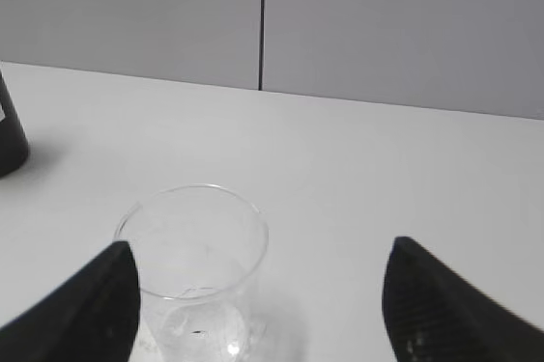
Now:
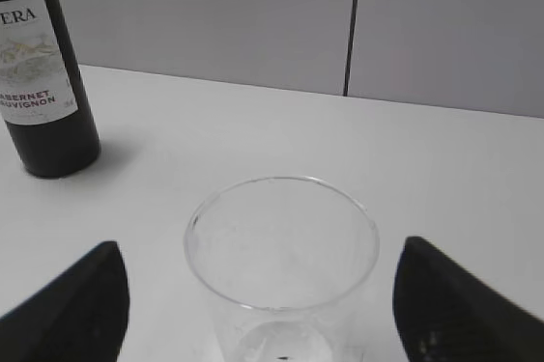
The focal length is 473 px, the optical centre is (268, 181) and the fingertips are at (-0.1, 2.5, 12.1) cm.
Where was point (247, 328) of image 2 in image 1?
[169, 313]
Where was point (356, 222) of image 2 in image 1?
[251, 222]
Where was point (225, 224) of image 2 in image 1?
[148, 226]
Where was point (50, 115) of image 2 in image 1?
out of view
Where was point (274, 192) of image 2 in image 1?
[189, 199]
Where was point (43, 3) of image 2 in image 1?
out of view
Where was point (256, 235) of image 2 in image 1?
[175, 231]
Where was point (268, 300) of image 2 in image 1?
[190, 281]
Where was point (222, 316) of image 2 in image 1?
[148, 305]
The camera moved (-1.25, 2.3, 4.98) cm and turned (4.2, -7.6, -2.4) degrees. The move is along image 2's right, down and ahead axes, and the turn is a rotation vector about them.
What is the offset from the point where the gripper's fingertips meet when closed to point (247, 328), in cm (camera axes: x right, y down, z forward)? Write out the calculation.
In image 1: (169, 313)
Lens distortion: small
With the camera's turn undone = (169, 313) rotated by (-4.2, 7.6, 2.4) degrees = (225, 345)
Parallax in x = 225 − 247 = -22 px
Pixels from centre = 225 − 268 = -43 px
Depth = (focal length × move right − pixels from centre × move ahead) ÷ parallax = (473 × (-1.25) − (-43) × 4.98) ÷ (-22) = (-591.25 − (-214.14)) ÷ (-22) = -377.11 ÷ (-22) = 17.1 cm
Right of the camera = (x − centre x) × depth ÷ focal length = (247 − 268) × 17.1 ÷ 473 = -0.8 cm
Down from the camera = (y − centre y) × depth ÷ focal length = (328 − 181) × 17.1 ÷ 473 = 5.3 cm
Offset = (right, down, depth) − fingertips = (-0.8, 5.3, 17.1) − (-0.1, 2.5, 12.1) = (-0.7, 2.8, 5.0) cm
Would closing now pinch that exact spot? no
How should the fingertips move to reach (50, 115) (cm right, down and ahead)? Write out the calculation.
In image 1: out of view, so can't triangulate
Depth by eye ≈ 32.8 cm
Right of the camera = (x − centre x) × depth ÷ focal length = (50 − 268) × 32.8 ÷ 473 = -15.1 cm
Down from the camera = (y − centre y) × depth ÷ focal length = (115 − 181) × 32.8 ÷ 473 = -4.6 cm
Offset = (right, down, depth) − fingertips = (-15.1, -4.6, 32.8) − (-0.1, 2.5, 12.1) = (-15.0, -7.1, 20.7) cm
Would closing now pinch that exact spot? no
